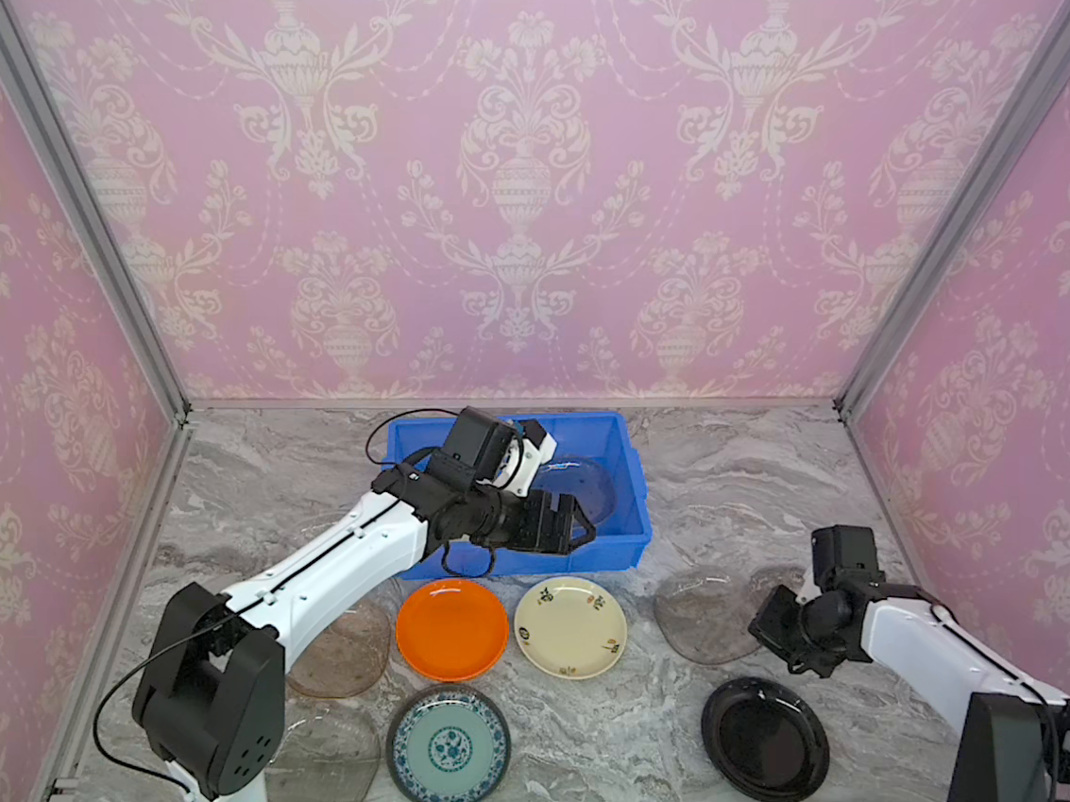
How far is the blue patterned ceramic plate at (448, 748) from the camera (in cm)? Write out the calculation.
Real size ≈ 15.2 cm
Opposite edges: (386, 748), (511, 748)
Size in pixels = 511 − 386 = 125 px
Focal length ≈ 700 px
Depth = focal length × real size ÷ size in pixels = 700 × 15.2 ÷ 125 = 85.1 cm
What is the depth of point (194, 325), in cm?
115.3
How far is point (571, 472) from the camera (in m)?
1.106
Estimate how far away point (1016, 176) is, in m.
0.906
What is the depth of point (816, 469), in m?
1.145
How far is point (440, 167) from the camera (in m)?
0.945
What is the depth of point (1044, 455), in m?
0.856
